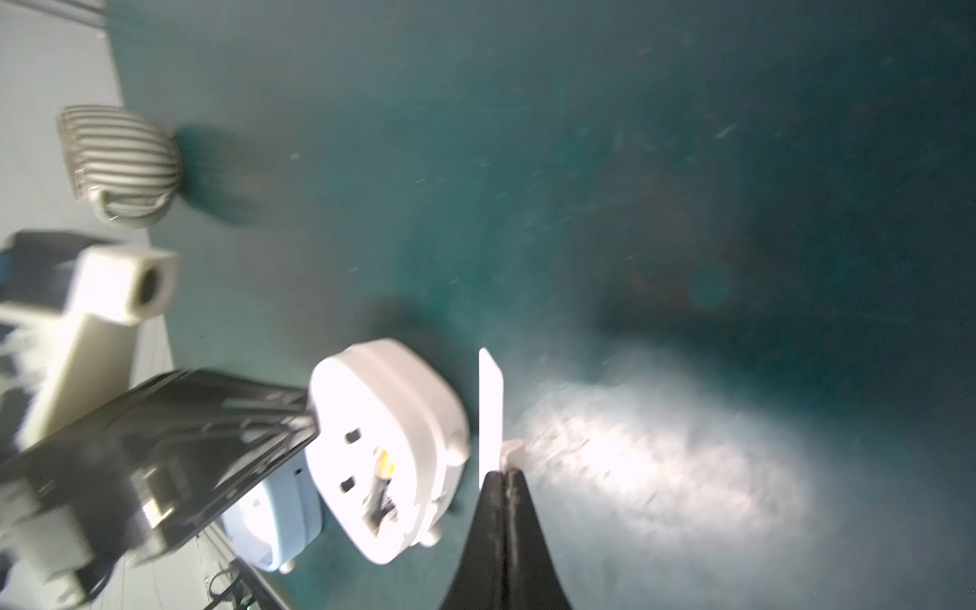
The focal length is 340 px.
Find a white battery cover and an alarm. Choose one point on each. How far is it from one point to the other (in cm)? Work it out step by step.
White battery cover: pixel (490, 412), depth ≈ 11.3 cm
Alarm: pixel (386, 443), depth ≈ 16.1 cm
Difference across the image ≈ 5.7 cm
Depth difference = 16.1 − 11.3 = 4.8 cm
Total distance = √(difference across the image² + depth difference²) = √(5.7² + 4.8²) = 7.5 cm
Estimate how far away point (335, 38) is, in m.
0.206
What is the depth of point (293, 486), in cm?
27.8
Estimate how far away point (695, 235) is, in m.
0.113
